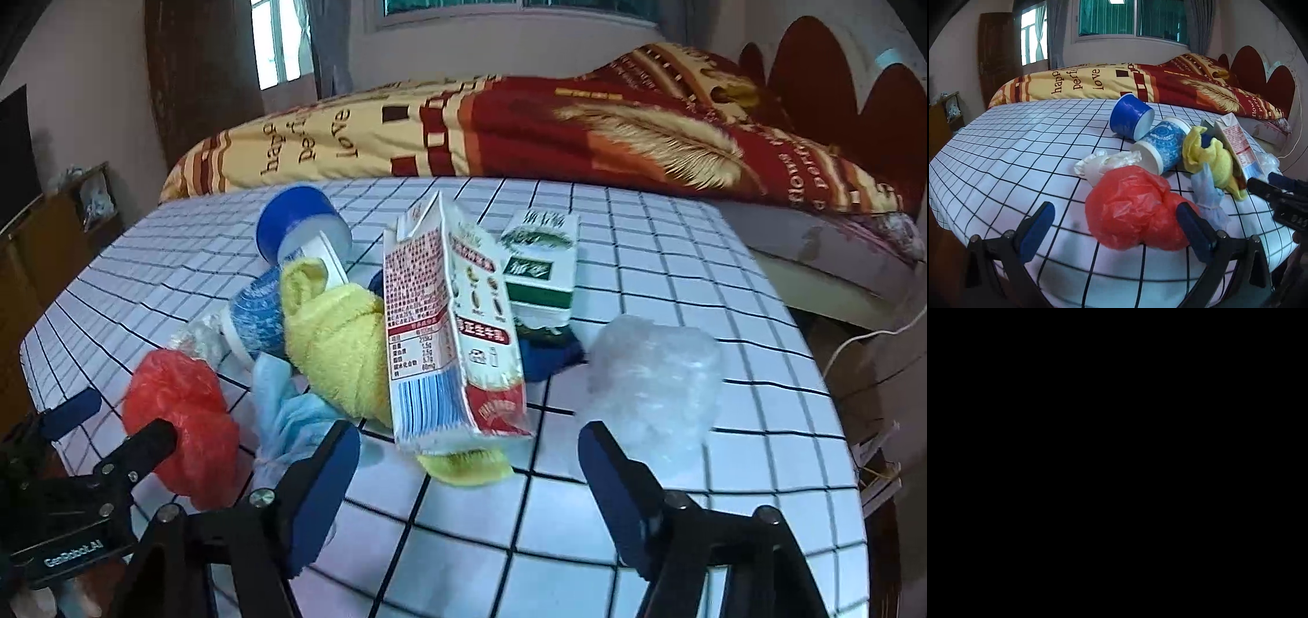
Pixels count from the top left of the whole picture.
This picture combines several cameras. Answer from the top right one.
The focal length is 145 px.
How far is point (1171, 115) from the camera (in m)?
0.383
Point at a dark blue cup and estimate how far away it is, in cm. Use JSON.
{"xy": [1130, 116], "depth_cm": 23.0}
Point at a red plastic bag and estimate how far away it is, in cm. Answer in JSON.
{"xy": [1130, 208], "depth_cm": 10.5}
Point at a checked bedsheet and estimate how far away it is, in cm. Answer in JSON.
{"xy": [999, 151], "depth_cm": 23.9}
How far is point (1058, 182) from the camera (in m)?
0.187
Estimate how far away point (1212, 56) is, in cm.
121.6
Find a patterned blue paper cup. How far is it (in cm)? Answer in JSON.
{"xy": [1163, 147], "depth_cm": 16.7}
